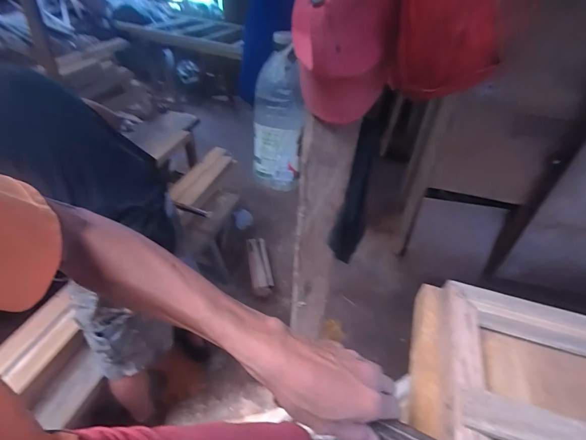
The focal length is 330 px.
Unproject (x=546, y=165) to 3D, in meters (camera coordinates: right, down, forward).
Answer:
(1.189, -0.256, 1.536)

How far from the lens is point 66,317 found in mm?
1069

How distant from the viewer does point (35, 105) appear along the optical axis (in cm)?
84.3

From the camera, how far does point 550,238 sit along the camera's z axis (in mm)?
1679

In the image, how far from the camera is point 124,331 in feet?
3.010

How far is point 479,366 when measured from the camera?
0.412 meters

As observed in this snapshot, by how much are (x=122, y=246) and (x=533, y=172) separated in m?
1.869

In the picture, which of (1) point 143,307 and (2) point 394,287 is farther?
(2) point 394,287

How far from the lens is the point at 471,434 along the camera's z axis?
347mm

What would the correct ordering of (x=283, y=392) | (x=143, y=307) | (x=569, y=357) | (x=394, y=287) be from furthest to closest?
1. (x=394, y=287)
2. (x=569, y=357)
3. (x=143, y=307)
4. (x=283, y=392)

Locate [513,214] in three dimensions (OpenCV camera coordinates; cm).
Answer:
(116.8, -3.1, 173.6)

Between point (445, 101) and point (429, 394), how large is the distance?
5.039 feet

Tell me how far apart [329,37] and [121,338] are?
0.938 metres

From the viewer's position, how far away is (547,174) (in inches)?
61.91

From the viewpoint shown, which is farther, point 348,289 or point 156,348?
point 348,289

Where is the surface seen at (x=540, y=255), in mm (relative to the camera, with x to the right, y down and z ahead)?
(1315, 189, 1740)

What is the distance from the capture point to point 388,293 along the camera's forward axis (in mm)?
1802

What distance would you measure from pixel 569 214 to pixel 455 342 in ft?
5.418

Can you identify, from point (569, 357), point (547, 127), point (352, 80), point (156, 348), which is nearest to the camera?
point (352, 80)

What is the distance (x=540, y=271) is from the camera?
1784 millimetres

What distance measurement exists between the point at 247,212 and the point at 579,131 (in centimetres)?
186.7

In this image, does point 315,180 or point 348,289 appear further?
point 348,289

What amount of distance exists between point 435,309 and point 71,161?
94.3 cm
